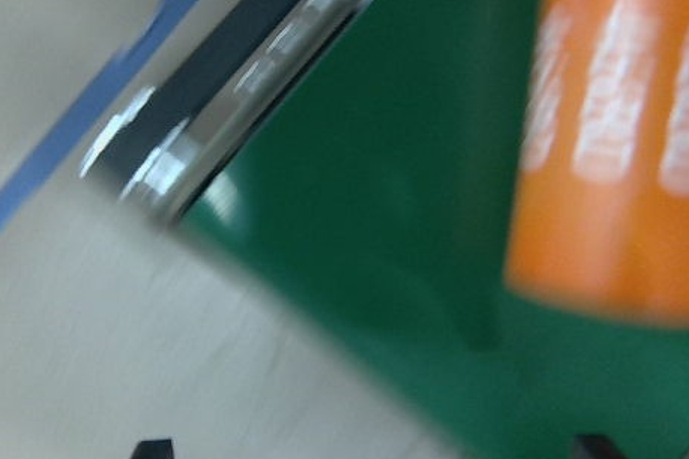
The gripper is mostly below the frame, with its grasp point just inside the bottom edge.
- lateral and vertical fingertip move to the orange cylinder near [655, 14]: right: 6.4cm / up: 10.1cm
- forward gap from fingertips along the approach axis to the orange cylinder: 0.7cm
